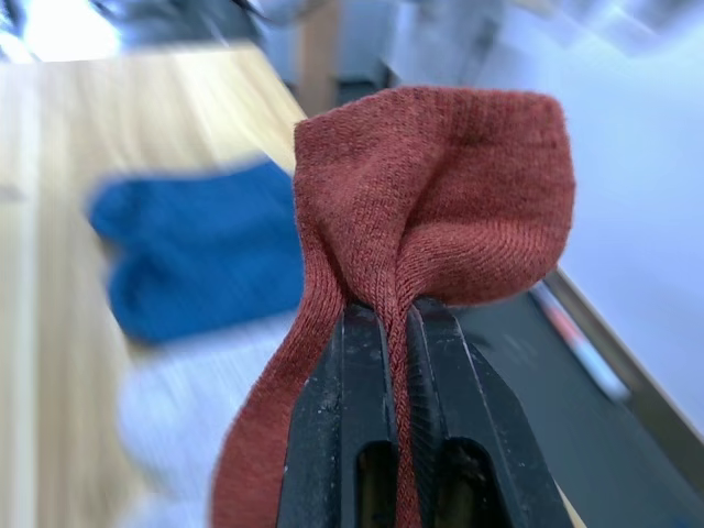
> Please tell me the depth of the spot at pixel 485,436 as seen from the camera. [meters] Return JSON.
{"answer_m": 0.060}
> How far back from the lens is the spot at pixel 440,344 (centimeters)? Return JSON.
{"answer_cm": 7.5}
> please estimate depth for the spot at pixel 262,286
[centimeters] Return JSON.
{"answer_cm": 30.0}
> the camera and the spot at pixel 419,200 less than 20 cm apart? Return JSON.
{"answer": true}
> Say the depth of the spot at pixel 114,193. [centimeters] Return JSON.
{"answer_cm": 33.1}
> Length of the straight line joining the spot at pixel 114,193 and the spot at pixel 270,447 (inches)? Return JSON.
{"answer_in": 11.8}
